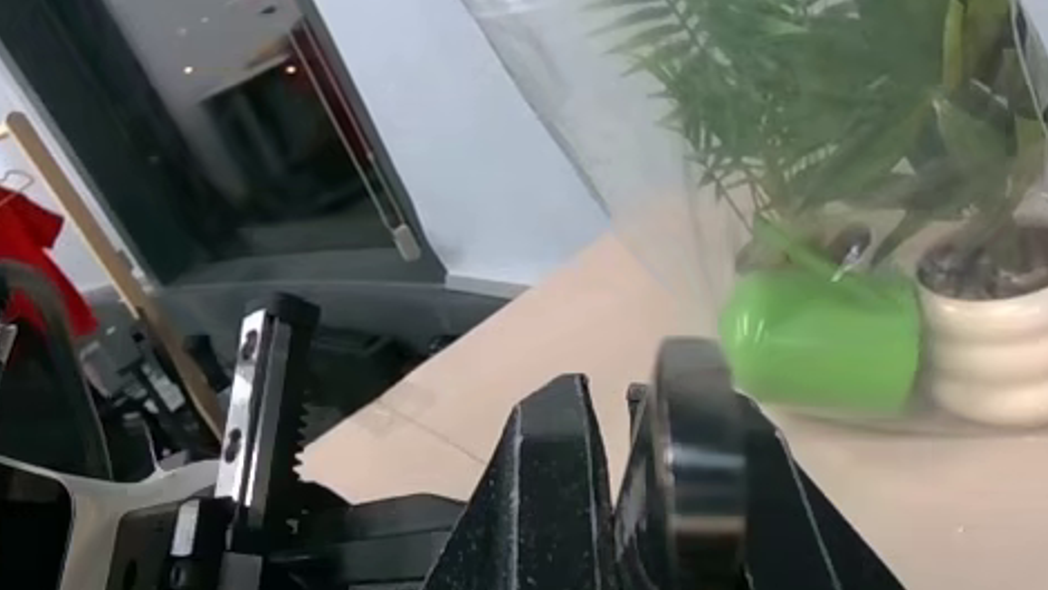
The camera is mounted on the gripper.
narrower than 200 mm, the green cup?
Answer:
Yep.
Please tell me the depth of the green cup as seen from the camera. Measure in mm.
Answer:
403 mm.
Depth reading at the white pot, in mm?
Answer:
379 mm.
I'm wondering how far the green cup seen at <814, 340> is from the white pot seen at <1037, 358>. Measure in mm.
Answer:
93 mm.
